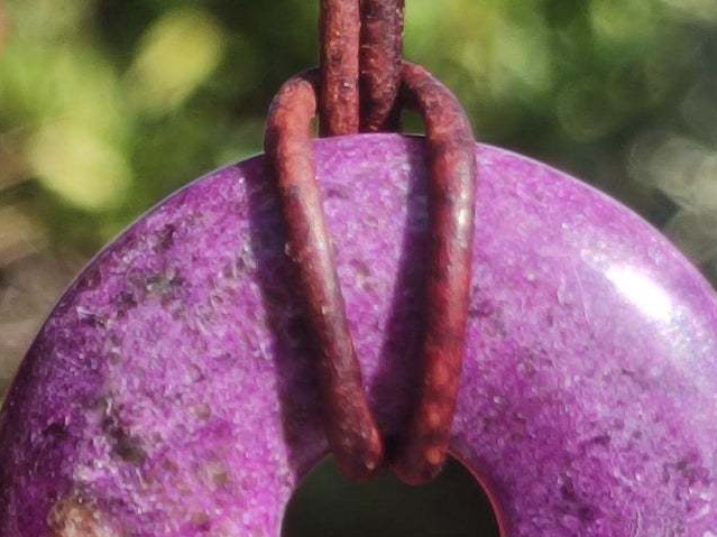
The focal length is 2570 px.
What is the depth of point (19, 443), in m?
0.13
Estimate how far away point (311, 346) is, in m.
0.12
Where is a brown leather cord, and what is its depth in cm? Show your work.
Pixel: (441, 270)
Opposite edges: (429, 479), (446, 89)
Size in the image = √((446 - 429)² + (479 - 89)²) = 390 px
Physical size ≈ 1.9 cm
Depth = focal length · physical size / size in the image = 2570 · 1.9 / 390 = 12.5 cm
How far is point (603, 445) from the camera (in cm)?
12.7
